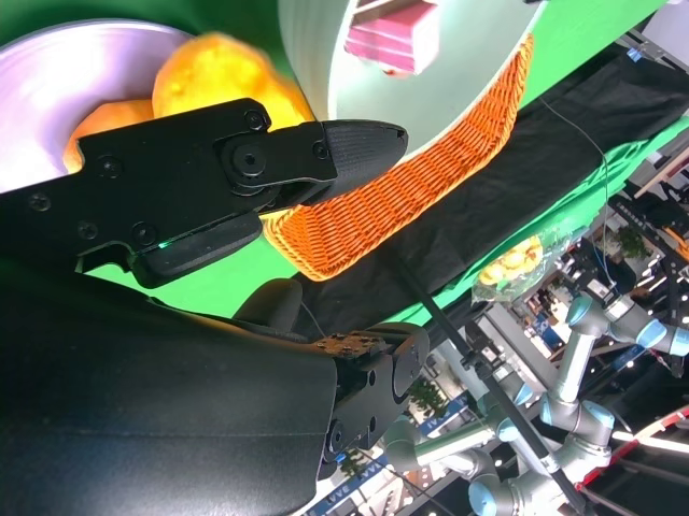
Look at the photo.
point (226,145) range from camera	8.0 cm
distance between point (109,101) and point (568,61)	64.6 cm
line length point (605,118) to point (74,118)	108.0 cm
